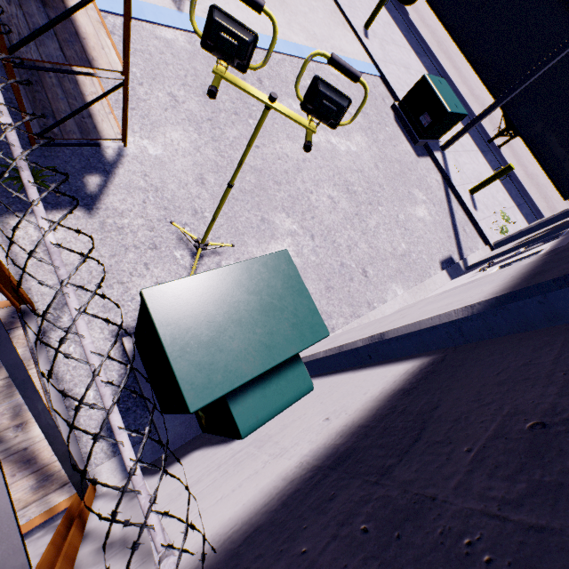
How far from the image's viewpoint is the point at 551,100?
32.7 ft

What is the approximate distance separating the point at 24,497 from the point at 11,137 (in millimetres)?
2632

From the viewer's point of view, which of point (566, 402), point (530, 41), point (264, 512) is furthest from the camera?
point (530, 41)

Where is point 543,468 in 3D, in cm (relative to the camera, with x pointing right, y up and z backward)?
(61, -44, -67)

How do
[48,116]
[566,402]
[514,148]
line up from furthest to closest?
[514,148] → [48,116] → [566,402]

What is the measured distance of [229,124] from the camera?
5191 millimetres

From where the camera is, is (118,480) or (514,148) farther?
(514,148)

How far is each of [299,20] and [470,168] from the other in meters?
7.14

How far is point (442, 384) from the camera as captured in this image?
1365 millimetres

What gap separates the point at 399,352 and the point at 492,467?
4.74 feet

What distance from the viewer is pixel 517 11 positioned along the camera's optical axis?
998 cm

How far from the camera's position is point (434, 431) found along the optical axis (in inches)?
40.3

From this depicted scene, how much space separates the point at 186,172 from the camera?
4.35 m

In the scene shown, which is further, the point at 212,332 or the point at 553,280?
the point at 212,332

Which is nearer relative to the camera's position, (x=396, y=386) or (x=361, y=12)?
(x=396, y=386)

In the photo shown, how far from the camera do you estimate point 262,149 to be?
5352mm

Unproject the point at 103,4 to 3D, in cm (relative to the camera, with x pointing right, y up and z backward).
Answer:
(-302, 467, -475)

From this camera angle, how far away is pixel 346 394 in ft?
6.31

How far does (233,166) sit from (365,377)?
13.5 feet

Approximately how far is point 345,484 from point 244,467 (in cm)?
78

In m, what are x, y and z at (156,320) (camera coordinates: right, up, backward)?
(-0.84, -0.24, -1.88)

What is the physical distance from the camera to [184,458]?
2328 mm

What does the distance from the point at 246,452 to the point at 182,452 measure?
117cm
